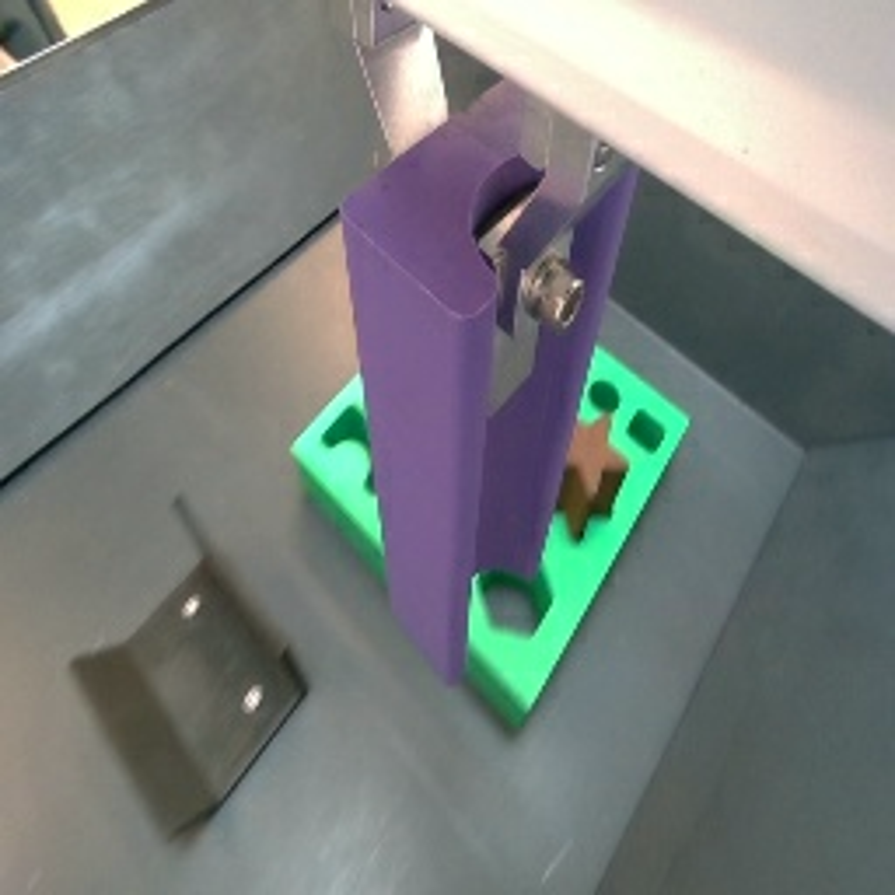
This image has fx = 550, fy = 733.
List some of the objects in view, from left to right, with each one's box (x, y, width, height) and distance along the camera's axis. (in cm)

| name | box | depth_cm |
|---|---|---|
| black metal bracket | [73, 500, 235, 332] | 38.8 |
| green shape sorter board | [290, 350, 399, 377] | 35.7 |
| brown star block | [559, 416, 70, 122] | 36.2 |

